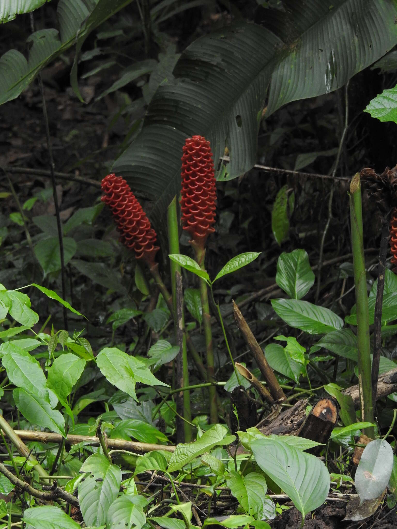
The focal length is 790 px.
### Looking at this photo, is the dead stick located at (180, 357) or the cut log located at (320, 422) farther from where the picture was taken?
The dead stick sits farther back.

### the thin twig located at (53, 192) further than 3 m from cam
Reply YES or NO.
NO

